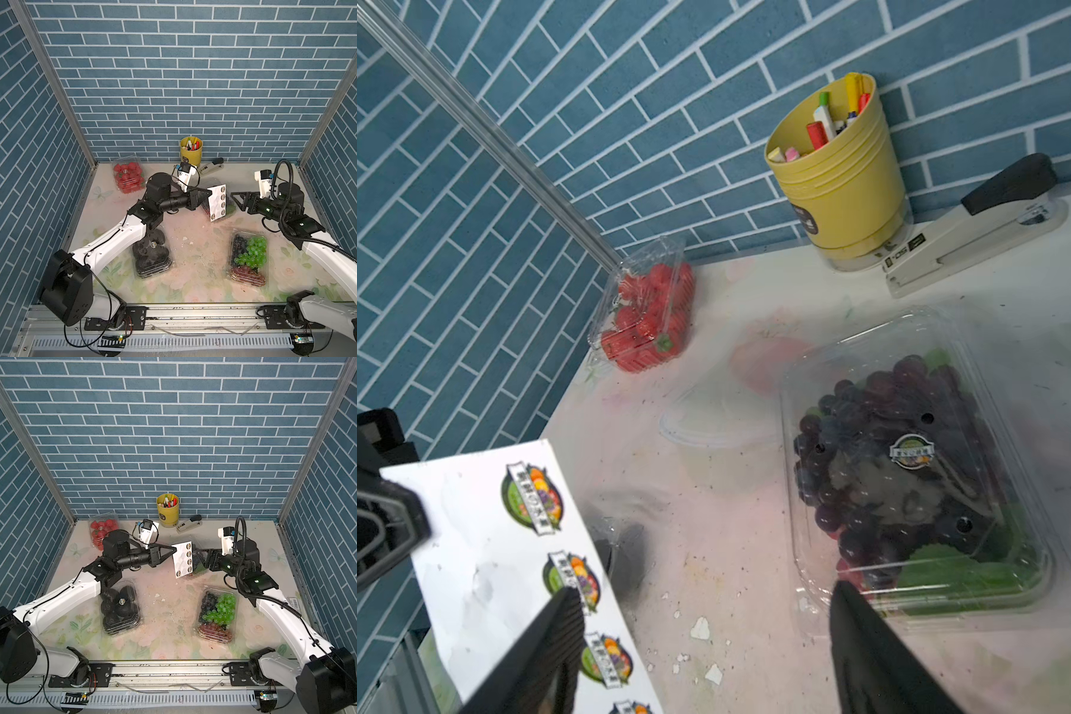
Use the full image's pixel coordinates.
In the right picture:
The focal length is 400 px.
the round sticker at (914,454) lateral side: Right.
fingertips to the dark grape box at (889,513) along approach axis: 0.125 m.
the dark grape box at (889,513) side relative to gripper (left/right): Right.
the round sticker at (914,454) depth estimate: 0.252 m.
